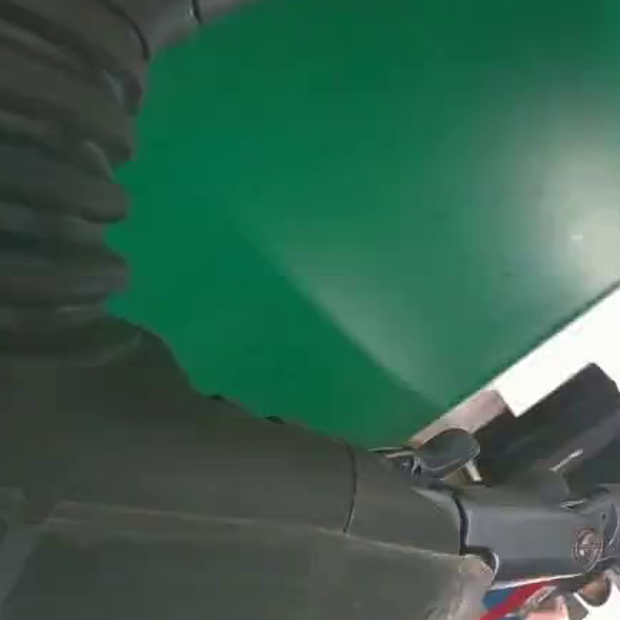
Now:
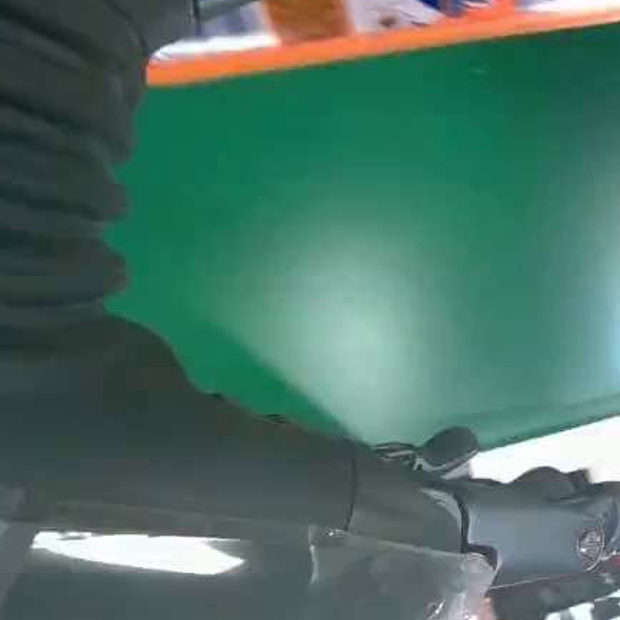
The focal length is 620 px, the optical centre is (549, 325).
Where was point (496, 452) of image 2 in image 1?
[520, 364]
